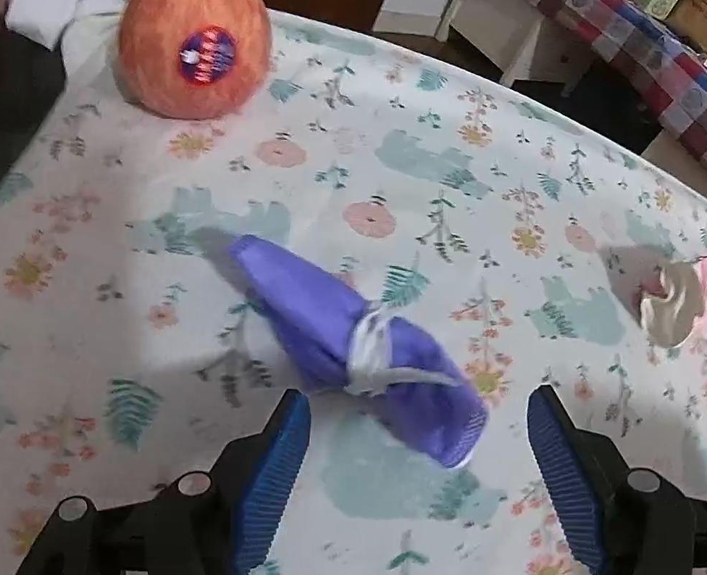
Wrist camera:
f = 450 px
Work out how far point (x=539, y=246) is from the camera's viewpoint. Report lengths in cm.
It's roughly 22.2 centimeters from the lens.
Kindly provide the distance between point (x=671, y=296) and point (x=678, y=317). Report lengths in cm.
Roughly 1.7 centimeters in a straight line.
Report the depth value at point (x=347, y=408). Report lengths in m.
0.149 meters.
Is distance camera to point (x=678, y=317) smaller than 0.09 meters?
nope
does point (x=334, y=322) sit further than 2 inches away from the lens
yep
